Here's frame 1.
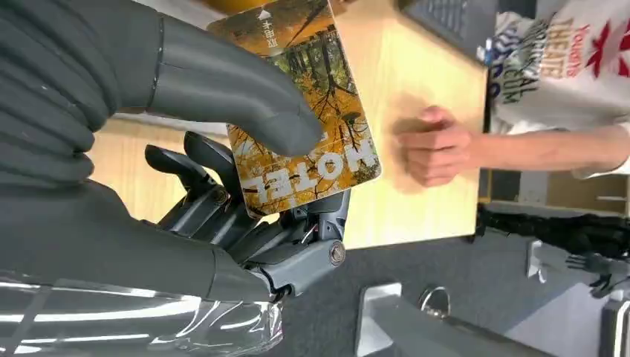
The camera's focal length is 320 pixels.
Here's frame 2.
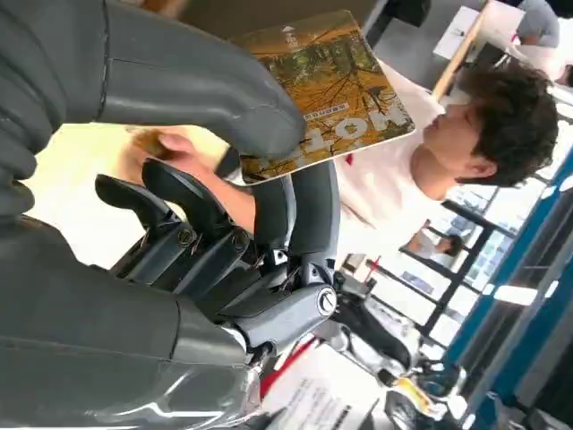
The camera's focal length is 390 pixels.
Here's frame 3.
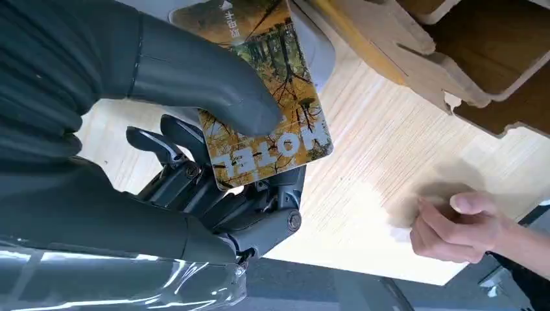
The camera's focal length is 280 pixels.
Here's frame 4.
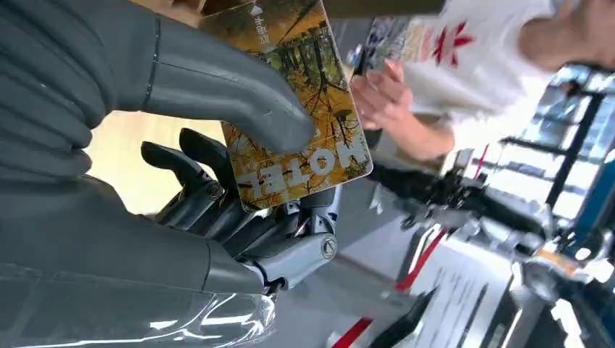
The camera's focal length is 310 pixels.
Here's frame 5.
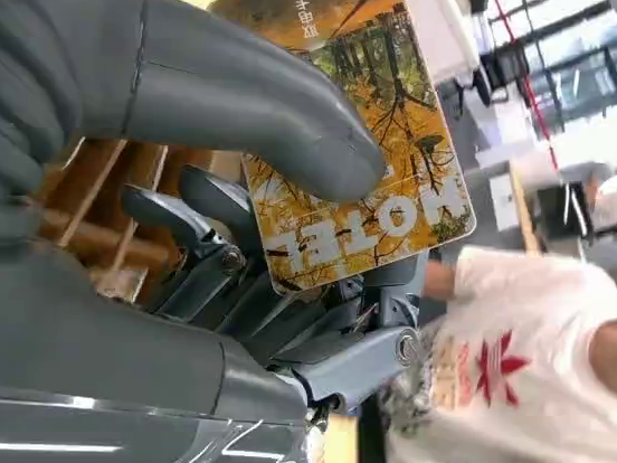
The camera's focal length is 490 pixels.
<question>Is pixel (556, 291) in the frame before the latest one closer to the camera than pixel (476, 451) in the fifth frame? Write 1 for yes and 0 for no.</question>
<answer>0</answer>
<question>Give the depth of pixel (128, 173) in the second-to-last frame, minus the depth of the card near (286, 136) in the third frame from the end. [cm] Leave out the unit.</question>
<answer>21.4</answer>
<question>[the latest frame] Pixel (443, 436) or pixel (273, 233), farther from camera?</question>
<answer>pixel (443, 436)</answer>
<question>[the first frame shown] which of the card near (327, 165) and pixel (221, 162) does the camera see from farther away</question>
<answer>pixel (221, 162)</answer>
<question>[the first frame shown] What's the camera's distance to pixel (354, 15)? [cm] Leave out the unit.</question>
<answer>35.1</answer>
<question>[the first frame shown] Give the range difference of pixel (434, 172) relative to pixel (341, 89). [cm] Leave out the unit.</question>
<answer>28.0</answer>
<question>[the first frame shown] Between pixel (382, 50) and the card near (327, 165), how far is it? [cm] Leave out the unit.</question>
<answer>31.4</answer>
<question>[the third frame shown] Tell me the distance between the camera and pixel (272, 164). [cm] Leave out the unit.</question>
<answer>12.0</answer>
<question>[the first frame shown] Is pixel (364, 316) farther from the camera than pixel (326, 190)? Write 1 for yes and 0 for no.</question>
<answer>1</answer>
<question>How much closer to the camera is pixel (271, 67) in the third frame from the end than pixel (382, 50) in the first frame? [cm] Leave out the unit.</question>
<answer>26.7</answer>
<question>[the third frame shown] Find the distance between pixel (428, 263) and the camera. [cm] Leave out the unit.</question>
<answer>43.4</answer>
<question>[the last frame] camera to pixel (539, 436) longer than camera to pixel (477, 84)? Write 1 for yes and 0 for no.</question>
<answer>0</answer>
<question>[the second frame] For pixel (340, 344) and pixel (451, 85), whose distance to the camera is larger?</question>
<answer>pixel (451, 85)</answer>
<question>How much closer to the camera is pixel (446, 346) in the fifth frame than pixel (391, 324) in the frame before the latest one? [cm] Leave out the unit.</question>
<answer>36.1</answer>
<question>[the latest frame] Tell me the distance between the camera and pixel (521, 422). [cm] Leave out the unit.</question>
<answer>73.4</answer>
